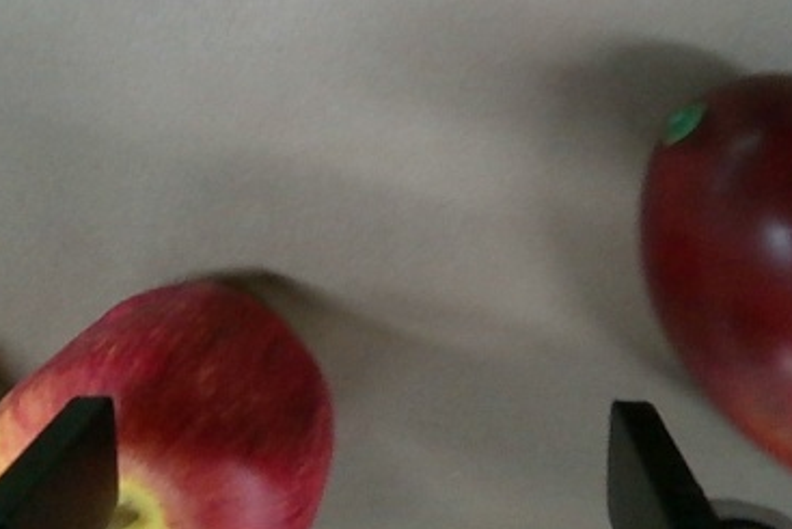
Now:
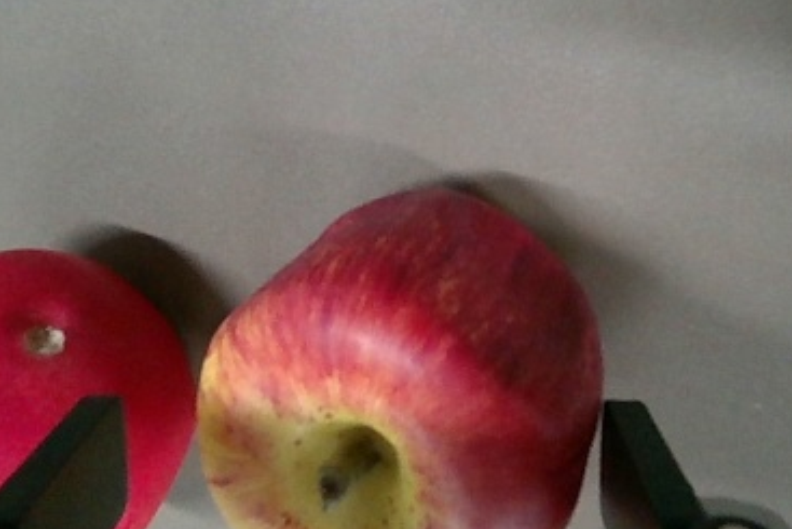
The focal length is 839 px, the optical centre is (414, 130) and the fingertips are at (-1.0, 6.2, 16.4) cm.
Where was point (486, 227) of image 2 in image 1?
[244, 320]
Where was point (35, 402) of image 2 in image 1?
out of view
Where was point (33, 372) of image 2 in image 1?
out of view
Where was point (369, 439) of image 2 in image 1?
[130, 499]
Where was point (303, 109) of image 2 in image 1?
[93, 200]
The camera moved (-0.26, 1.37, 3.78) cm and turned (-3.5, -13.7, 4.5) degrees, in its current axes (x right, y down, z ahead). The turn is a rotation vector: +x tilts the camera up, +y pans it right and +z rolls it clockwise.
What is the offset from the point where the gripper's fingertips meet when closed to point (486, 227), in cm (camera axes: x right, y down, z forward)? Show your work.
Same point in image 1: (244, 320)
Lens distortion: small
Without the rotation = (244, 320) rotated by (3.5, 13.7, -4.5) degrees = (460, 268)
Parallax in y = 268 - 227 = 41 px
Pixels from centre = 268 - 130 = 138 px
Depth = (focal length × move down - pixels from centre × move ahead) / parallax = (839 × 1.37 - 138 × 3.78) / 41 = (1149.43 - 521.64) / 41 = 627.79 / 41 = 15.3 cm
Right of the camera = (x - centre x) × depth / focal length = (486 - 414) × 15.3 / 839 = 1.3 cm
Down from the camera = (y - centre y) × depth / focal length = (227 - 130) × 15.3 / 839 = 1.8 cm
Offset = (right, down, depth) - fingertips = (1.3, 1.8, 15.3) - (-1.0, 6.2, 16.4) = (2.3, -4.4, -1.1) cm
Is that point where the fingertips would close? no
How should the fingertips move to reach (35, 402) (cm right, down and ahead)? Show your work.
Same point in image 1: out of view, so can't triangulate
Depth by eye ≈ 16.7 cm
Right of the camera = (x - centre x) × depth / focal length = (35 - 414) × 16.7 / 839 = -7.5 cm
Down from the camera = (y - centre y) × depth / focal length = (402 - 130) × 16.7 / 839 = 5.4 cm
Offset = (right, down, depth) - fingertips = (-7.5, 5.4, 16.7) - (-1.0, 6.2, 16.4) = (-6.5, -0.8, 0.3) cm
Is that point where the fingertips would close? no
